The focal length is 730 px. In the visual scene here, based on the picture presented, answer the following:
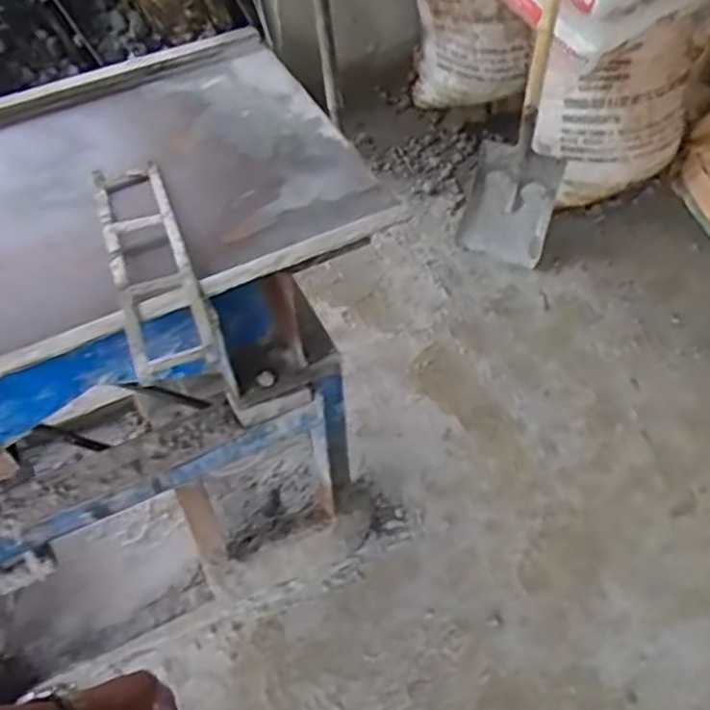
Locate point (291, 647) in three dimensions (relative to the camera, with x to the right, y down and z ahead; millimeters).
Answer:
(-126, 577, 1439)

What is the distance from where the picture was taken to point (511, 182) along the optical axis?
2063 millimetres

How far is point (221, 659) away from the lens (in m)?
1.433

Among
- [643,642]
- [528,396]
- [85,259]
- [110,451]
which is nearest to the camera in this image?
[85,259]

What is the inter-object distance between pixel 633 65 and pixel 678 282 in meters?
0.590

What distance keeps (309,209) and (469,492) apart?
34.78 inches

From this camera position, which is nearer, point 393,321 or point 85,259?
point 85,259

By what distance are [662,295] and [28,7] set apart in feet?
6.833

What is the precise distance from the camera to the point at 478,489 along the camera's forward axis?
162.7 cm

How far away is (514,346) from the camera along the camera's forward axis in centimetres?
188.5

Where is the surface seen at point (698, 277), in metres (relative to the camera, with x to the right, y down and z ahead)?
(0.952, -0.214, 2.022)

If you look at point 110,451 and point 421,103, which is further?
point 421,103

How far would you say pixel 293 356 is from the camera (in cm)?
104.0

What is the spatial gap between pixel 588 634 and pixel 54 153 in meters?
1.289

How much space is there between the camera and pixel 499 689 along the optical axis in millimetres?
1368

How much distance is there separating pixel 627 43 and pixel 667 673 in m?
1.480

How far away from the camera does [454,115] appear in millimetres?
2413

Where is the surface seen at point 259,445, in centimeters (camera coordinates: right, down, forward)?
(-13.9, 13.2, 106.3)

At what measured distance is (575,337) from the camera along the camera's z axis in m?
1.901

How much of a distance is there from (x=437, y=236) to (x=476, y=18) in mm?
639

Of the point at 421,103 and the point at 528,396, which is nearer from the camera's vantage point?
the point at 528,396

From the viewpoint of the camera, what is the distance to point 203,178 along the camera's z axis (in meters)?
0.993

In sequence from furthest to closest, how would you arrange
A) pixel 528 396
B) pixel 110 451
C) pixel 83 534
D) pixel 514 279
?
pixel 514 279 → pixel 528 396 → pixel 83 534 → pixel 110 451
